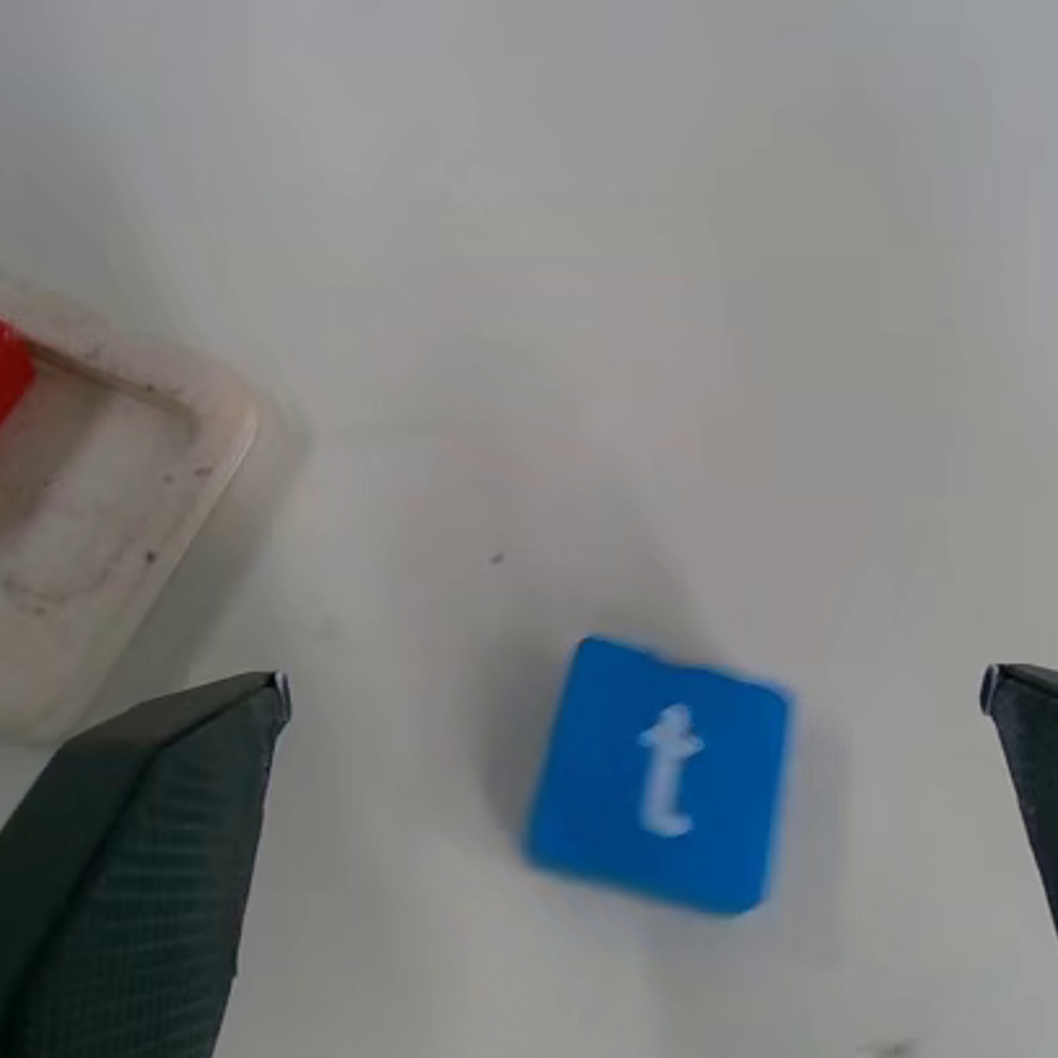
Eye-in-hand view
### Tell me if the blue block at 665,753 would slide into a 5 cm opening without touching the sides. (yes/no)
Yes

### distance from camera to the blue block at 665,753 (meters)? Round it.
Approx. 0.13 m

